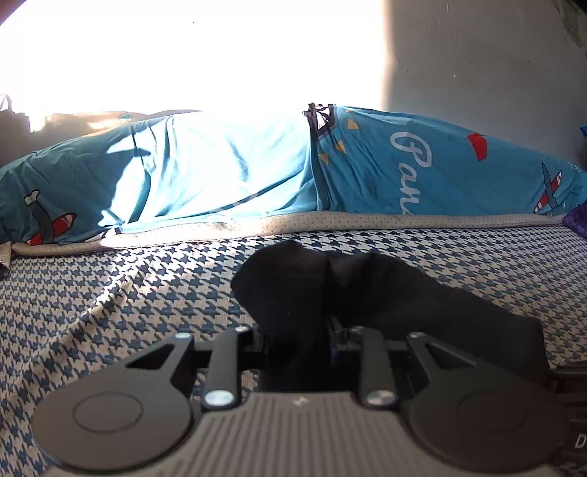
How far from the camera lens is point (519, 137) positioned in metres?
0.49

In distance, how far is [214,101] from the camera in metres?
0.40

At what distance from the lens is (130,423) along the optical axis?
43 mm

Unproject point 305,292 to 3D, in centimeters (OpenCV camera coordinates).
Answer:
(0.2, 1.8, 12.4)

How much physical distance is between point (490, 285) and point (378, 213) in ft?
0.68

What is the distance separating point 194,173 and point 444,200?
42.2cm

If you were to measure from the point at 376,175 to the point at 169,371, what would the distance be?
1.344 ft

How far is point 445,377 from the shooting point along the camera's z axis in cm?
6.1

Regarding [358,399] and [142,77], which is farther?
[142,77]

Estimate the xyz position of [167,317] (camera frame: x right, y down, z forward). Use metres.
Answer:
(-0.136, 0.066, 0.251)

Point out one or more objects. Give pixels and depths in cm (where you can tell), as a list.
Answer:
- houndstooth bed cover (109, 292): 25.9 cm
- black garment (367, 292)

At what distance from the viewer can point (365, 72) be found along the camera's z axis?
40.9 cm

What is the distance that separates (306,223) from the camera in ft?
1.27

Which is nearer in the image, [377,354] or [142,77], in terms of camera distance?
[377,354]

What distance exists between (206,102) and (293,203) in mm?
240

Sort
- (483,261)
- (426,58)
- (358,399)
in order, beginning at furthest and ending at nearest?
(426,58), (483,261), (358,399)

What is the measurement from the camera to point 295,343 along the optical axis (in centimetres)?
11.5

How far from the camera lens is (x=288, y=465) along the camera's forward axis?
0.127ft
